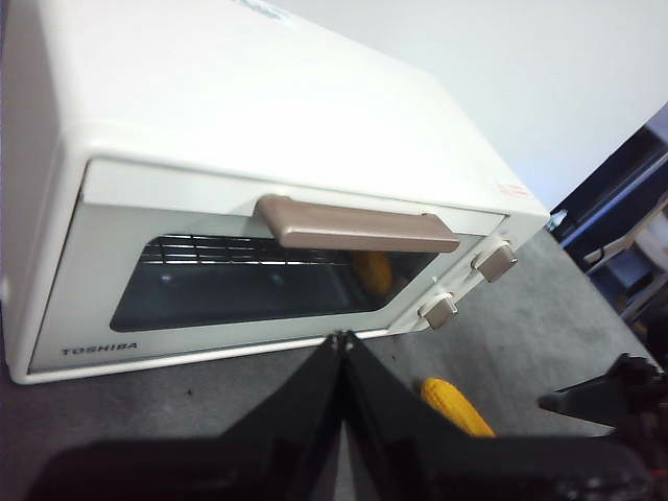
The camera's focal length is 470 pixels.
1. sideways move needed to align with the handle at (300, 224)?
2.1 centimetres left
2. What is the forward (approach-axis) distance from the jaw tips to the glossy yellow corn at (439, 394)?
around 27.5 centimetres
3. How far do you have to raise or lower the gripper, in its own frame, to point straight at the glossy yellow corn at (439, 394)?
21.8 centimetres down
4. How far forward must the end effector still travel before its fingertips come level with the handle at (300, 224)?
around 10.9 centimetres
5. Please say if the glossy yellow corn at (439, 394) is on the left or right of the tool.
right
